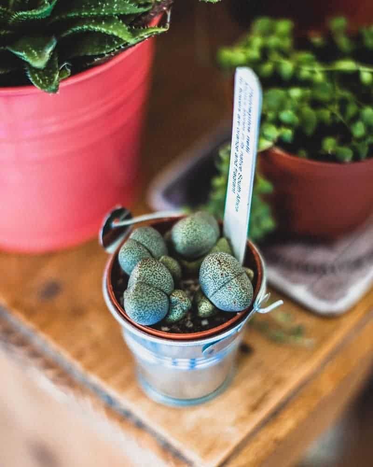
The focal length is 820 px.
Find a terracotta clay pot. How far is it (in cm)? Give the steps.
Pixel: (221, 329)
Edges: (107, 288), (259, 291)
Size in pixels = √((259 − 107)² + (291 − 288)²) = 152 px
Physical size ≈ 6.4 cm
Depth = focal length × physical size ÷ size in pixels = 820 × 6.4 ÷ 152 = 34.5 cm
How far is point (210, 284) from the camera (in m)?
0.324
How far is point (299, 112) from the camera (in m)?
0.383
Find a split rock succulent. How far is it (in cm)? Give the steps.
Pixel: (154, 294)
Edges: (134, 267), (173, 321)
Size in pixels = √((173 − 134)² + (321 − 267)²) = 67 px
Physical size ≈ 2.7 cm
Depth = focal length × physical size ÷ size in pixels = 820 × 2.7 ÷ 67 = 33.0 cm
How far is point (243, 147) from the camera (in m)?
0.314
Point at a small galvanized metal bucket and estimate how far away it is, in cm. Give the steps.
Pixel: (184, 356)
Edges: (134, 355), (280, 303)
Size in pixels = √((280 − 134)² + (355 − 303)²) = 155 px
Physical size ≈ 6.7 cm
Depth = focal length × physical size ÷ size in pixels = 820 × 6.7 ÷ 155 = 35.4 cm
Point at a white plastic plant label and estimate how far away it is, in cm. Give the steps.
Pixel: (242, 159)
Edges: (240, 263), (249, 68)
Size in pixels = √((249 − 240)² + (263 − 68)²) = 195 px
Physical size ≈ 7.6 cm
Depth = focal length × physical size ÷ size in pixels = 820 × 7.6 ÷ 195 = 32.0 cm
